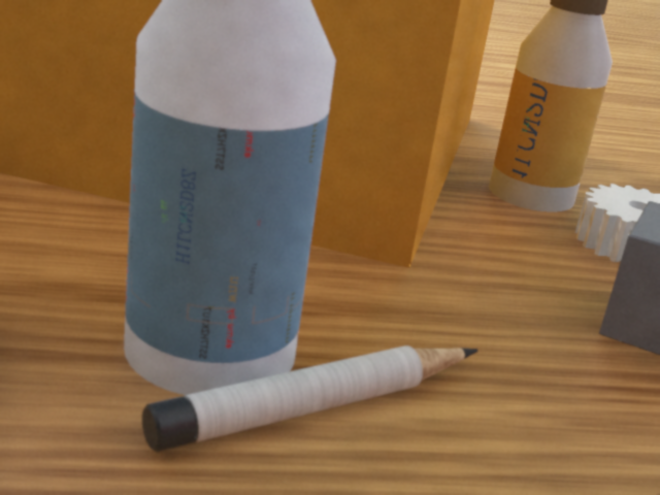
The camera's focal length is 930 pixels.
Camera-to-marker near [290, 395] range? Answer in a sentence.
The estimated depth of the marker near [290, 395] from the camera is 31.7 cm.
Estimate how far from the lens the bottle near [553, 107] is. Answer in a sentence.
In this image, the depth of the bottle near [553, 107] is roughly 50.7 cm.
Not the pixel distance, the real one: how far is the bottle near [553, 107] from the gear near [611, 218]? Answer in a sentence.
As the crow flies, the bottle near [553, 107] to the gear near [611, 218] is 7.1 cm.
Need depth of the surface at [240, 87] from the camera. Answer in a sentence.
Seen from the camera, the surface at [240, 87] lies at a depth of 28.1 cm.
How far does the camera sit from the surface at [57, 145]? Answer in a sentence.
The distance between the lens and the surface at [57, 145] is 46.6 cm.
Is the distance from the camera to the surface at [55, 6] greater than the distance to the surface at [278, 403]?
yep
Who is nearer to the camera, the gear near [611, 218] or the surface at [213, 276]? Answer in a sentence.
In the depth comparison of the gear near [611, 218] and the surface at [213, 276], the closer one is the surface at [213, 276].
